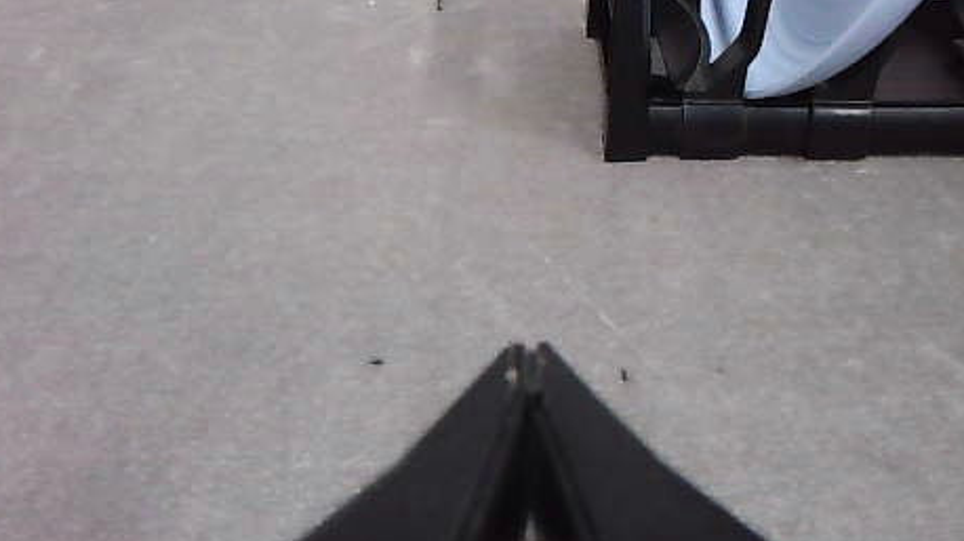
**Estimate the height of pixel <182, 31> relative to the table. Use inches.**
It's 0.0 inches up.

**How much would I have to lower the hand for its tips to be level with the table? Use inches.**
I'd estimate 4.5 inches.

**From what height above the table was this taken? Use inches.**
It's 8.3 inches up.

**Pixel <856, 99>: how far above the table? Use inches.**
Its height is 0.8 inches.

